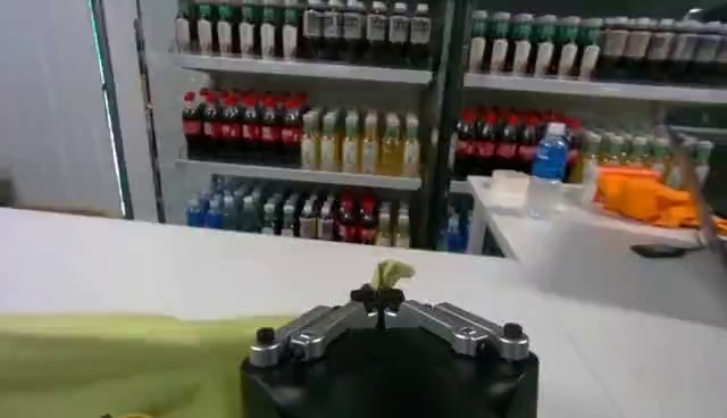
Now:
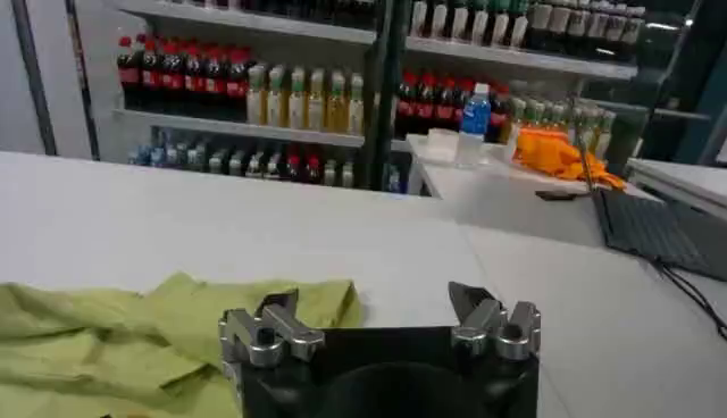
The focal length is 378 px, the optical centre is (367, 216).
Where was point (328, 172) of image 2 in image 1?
[383, 215]
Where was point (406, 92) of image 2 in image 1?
[464, 131]
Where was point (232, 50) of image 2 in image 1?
[287, 98]
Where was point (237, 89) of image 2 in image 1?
[292, 135]
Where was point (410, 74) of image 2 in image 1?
[469, 112]
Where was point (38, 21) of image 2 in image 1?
[121, 82]
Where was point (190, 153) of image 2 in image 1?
[246, 200]
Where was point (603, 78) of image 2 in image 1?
[692, 104]
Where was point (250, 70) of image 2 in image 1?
[304, 117]
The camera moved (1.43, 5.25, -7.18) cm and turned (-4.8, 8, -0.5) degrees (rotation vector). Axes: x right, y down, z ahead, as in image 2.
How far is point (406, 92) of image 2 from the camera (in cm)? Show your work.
Match in image 1: (464, 131)
Lens distortion: small
With the camera's turn undone = (464, 131) rotated by (4.8, -8, 0.5) degrees = (412, 100)
Parallax in y = 100 − 92 = 8 px, too small to triangulate
Depth by eye ≈ 135.0 cm
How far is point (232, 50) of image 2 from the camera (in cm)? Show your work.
Match in image 1: (287, 98)
Lens distortion: small
With the camera's turn undone = (287, 98) rotated by (4.8, -8, 0.5) degrees = (228, 55)
Parallax in y = 55 − 50 = 5 px, too small to triangulate
Depth by eye ≈ 131.2 cm
